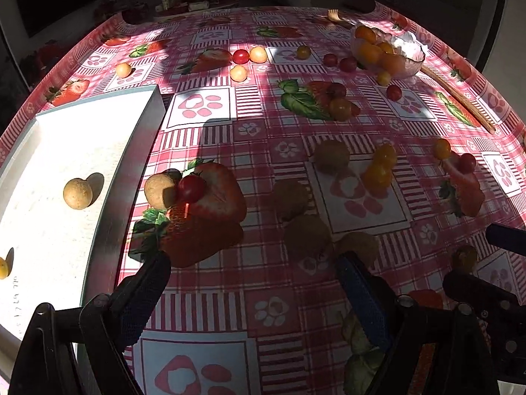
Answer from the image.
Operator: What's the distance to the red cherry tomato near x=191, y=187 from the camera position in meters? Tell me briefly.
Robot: Its depth is about 0.151m.
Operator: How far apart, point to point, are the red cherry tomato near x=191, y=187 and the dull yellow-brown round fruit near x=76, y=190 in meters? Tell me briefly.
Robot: I get 0.093m.
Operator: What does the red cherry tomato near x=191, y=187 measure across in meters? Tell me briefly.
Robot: It's about 0.019m across.
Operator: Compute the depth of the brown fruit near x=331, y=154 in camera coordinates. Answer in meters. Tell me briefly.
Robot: 0.157m or so.
